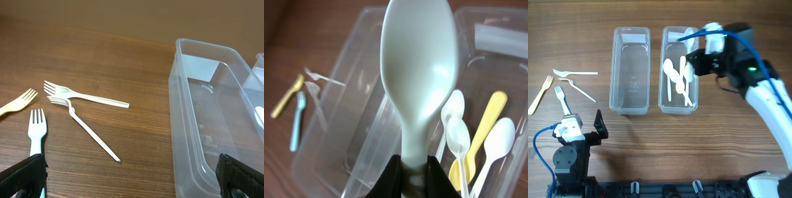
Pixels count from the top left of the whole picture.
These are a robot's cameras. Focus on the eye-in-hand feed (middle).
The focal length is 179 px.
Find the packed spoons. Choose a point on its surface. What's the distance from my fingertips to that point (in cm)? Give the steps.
Where the fingertips would meet: at (413, 163), depth ~ 9.5 cm
Packed spoons: at (488, 137), depth ~ 26.7 cm
Ahead = object depth - fingertip depth = 26.7 - 9.5 = 17.2 cm
Right of the fingertips ~ 11.1 cm
Down from the fingertips ~ 2.4 cm
Distance = sqrt(ahead**2 + right**2 + down**2) = sqrt(17.2**2 + 11.1**2 + 2.4**2) = 20.6 cm
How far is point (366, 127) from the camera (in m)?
0.37
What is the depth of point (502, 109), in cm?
27.1
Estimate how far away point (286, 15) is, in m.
0.70
